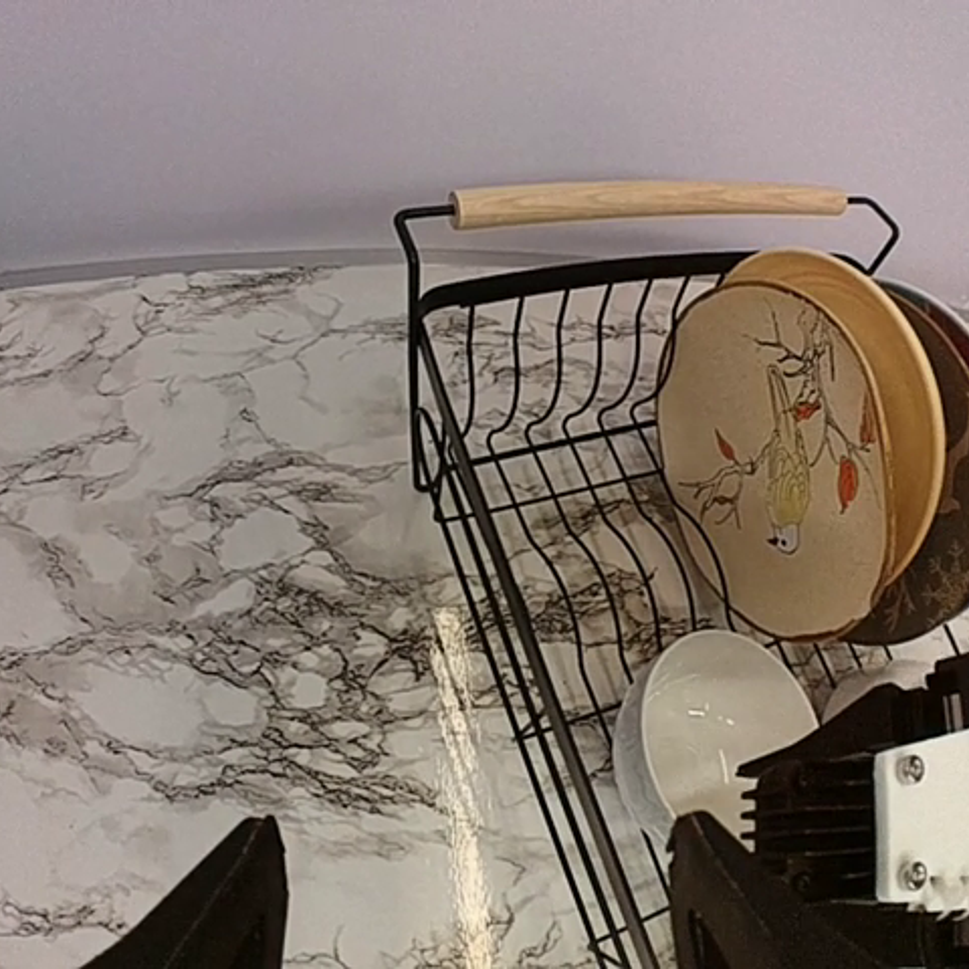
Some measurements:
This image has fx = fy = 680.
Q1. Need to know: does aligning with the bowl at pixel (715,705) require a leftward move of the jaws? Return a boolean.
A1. False

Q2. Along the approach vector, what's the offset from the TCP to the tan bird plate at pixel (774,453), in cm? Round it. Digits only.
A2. 26

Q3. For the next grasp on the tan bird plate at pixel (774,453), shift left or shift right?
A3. right

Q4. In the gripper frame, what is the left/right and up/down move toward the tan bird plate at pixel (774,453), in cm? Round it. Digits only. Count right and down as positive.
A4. [16, 3]

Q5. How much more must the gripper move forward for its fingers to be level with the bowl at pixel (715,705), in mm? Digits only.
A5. 190

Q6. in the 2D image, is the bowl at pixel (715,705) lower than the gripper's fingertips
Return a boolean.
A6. False

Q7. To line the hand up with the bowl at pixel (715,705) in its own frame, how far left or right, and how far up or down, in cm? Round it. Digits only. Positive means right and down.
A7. [12, 14]

